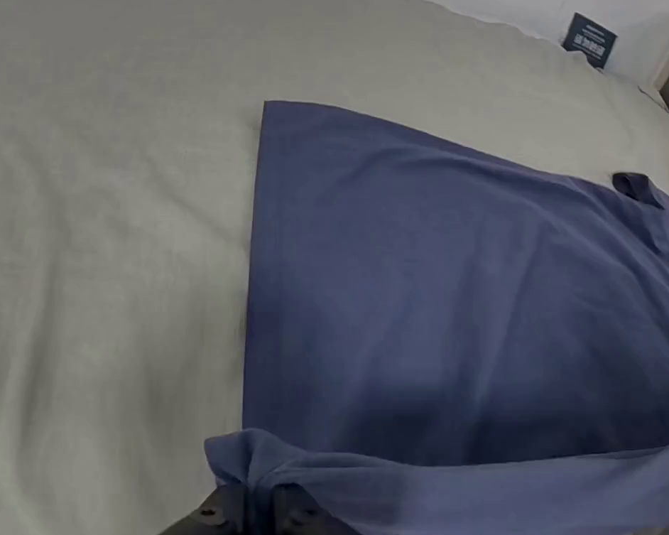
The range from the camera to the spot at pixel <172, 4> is 50.8 cm.
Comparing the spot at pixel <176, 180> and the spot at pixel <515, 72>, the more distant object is the spot at pixel <515, 72>.
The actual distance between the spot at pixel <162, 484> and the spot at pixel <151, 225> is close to 16.8 cm.
